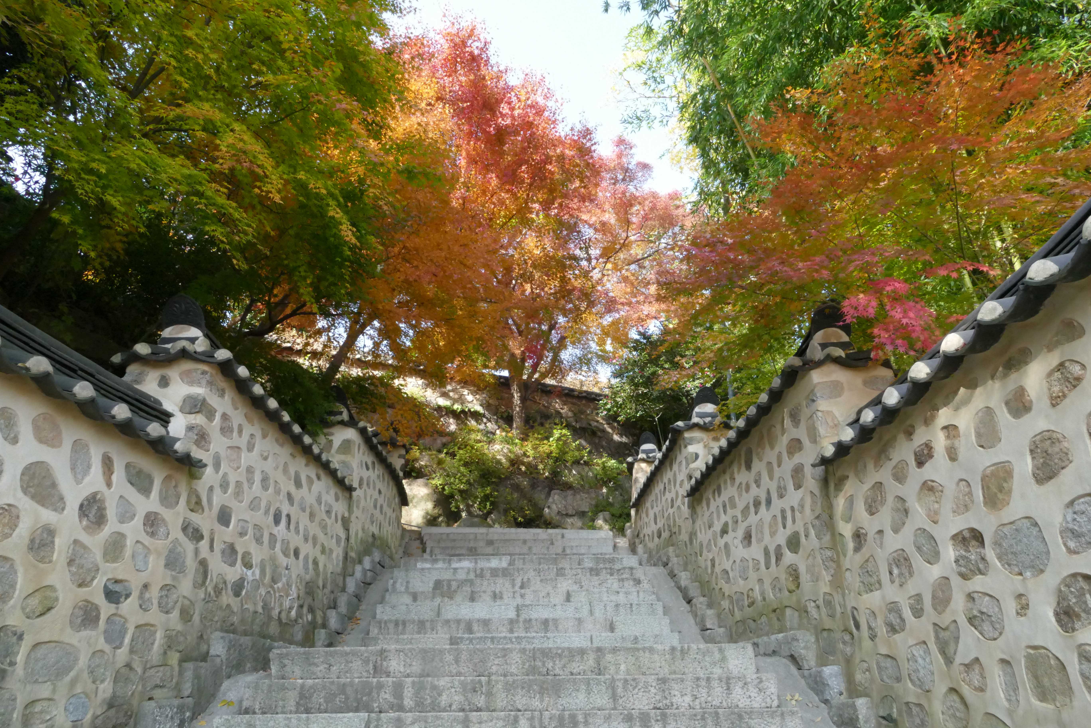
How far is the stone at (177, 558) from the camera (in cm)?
401.0
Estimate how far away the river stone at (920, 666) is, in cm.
316.1
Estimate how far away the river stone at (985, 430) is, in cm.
272.7
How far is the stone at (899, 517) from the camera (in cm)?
333.5
